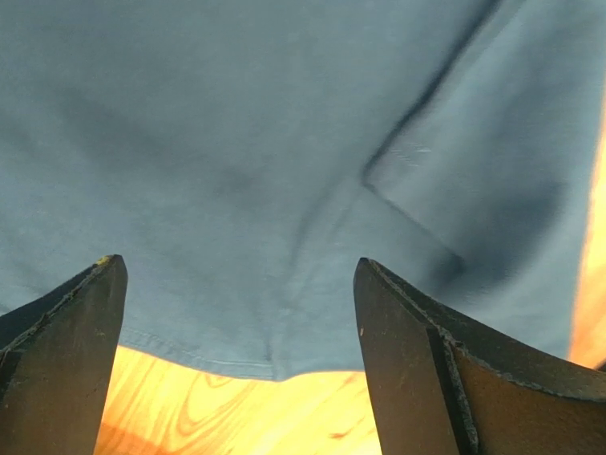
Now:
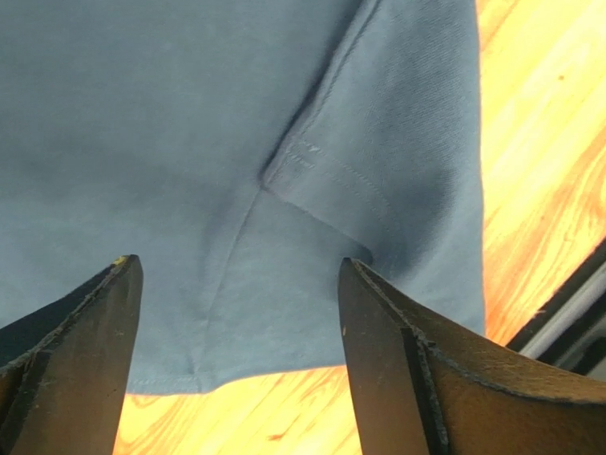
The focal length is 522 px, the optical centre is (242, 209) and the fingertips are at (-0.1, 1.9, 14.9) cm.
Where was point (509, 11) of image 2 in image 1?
out of view
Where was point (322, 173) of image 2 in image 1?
[427, 175]
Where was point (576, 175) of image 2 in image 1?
out of view
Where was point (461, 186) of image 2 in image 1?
[570, 201]
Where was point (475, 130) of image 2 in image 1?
[594, 144]
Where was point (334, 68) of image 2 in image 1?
[455, 71]
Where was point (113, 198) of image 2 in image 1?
[218, 181]
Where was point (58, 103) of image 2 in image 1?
[180, 85]
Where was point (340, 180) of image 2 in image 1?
[444, 184]
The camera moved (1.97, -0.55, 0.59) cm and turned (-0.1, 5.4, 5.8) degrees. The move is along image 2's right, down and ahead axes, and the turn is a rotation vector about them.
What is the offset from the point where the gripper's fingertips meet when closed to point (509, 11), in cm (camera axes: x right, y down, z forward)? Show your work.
In image 1: out of view, so can't triangulate
Estimated depth ≈ 18.2 cm
Right of the camera = (x - centre x) × depth / focal length = (509 - 242) × 18.2 / 522 = 9.3 cm
Down from the camera = (y - centre y) × depth / focal length = (11 - 209) × 18.2 / 522 = -6.9 cm
From the fingertips = (right, down, depth) - fingertips = (9.3, -6.9, 18.2) - (-0.1, 1.9, 14.9) = (9.4, -8.8, 3.3) cm
Between the fingers? no
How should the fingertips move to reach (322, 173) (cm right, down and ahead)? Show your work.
In image 1: (427, 175)
Lens distortion: small
Corrected for the turn = (427, 175) rotated by (0.1, -5.4, -5.8) degrees = (369, 159)
Parallax in x = 369 - 322 = 47 px
Pixels from centre = 369 - 242 = 127 px
Depth = (focal length × move right - pixels from centre × move ahead) / parallax = (522 × 1.97 - 127 × 0.59) / 47 = (1028.34 - 74.93) / 47 = 953.41 / 47 = 20.3 cm
Right of the camera = (x - centre x) × depth / focal length = (322 - 242) × 20.3 / 522 = 3.1 cm
Down from the camera = (y - centre y) × depth / focal length = (173 - 209) × 20.3 / 522 = -1.4 cm
From the fingertips = (right, down, depth) - fingertips = (3.1, -1.4, 20.3) - (-0.1, 1.9, 14.9) = (3.2, -3.3, 5.4) cm
Between the fingers? no
